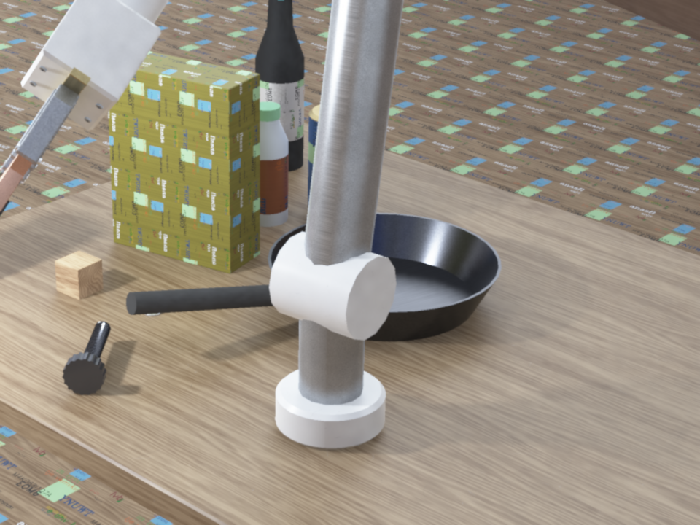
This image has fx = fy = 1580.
nearer of the box near (187, 162) and the bolt near (88, 364): The bolt
the bottle near (273, 167) depth: 6 feet
range to the cube near (79, 275): 5 feet
additional distance the spot at (102, 146) beyond the spot at (300, 358): 10 feet
the spot at (153, 144) distance from viewpoint: 5 feet
